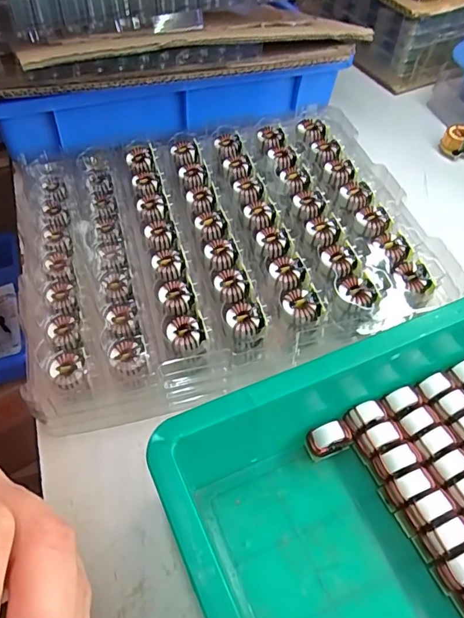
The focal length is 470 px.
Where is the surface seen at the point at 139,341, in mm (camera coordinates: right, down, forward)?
(-64, 22, 319)

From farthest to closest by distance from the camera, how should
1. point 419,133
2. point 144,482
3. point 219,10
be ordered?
point 419,133 → point 219,10 → point 144,482

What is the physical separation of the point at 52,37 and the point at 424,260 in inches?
13.75

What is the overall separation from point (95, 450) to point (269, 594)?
138 millimetres

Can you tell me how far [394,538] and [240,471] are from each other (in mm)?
95

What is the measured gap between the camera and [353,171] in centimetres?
40.9

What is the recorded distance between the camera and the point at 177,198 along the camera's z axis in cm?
38.9

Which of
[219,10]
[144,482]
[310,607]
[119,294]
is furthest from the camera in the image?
[219,10]

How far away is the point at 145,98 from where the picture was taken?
0.44 metres

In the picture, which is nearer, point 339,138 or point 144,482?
point 144,482

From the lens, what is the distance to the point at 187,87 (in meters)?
0.44

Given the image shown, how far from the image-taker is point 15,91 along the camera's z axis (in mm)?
376

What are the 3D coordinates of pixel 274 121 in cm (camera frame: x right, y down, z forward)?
(4.0, -18.0, 45.1)

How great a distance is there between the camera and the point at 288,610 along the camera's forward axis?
0.822 feet

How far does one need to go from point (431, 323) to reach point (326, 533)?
13.6cm

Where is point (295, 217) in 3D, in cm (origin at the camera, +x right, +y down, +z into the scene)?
(5.0, -7.3, 37.3)

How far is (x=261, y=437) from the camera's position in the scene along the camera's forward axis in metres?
0.27

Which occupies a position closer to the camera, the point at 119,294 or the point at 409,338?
the point at 409,338

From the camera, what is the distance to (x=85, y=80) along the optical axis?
0.40m

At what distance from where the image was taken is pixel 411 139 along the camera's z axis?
57.5cm

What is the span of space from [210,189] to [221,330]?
141mm

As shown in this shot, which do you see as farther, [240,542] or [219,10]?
[219,10]

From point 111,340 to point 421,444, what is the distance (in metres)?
0.21
